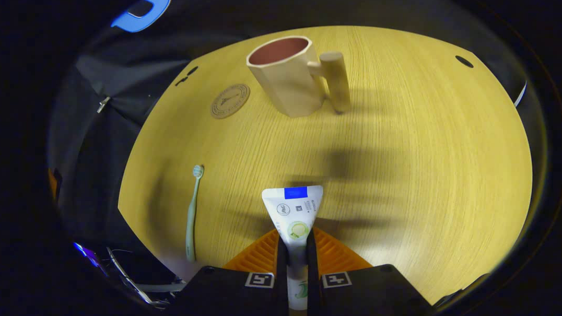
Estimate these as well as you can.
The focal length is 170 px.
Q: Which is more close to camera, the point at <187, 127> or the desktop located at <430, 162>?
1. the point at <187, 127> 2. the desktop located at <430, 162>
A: 2. the desktop located at <430, 162>
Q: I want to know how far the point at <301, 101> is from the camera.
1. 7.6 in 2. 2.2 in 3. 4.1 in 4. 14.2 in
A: 1. 7.6 in
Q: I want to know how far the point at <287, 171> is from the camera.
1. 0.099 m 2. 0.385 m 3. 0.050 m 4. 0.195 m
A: 4. 0.195 m
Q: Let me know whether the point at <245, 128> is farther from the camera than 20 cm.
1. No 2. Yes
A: 2. Yes
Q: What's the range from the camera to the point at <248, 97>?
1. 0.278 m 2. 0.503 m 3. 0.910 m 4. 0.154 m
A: 1. 0.278 m
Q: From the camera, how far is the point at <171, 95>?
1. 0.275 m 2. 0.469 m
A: 2. 0.469 m
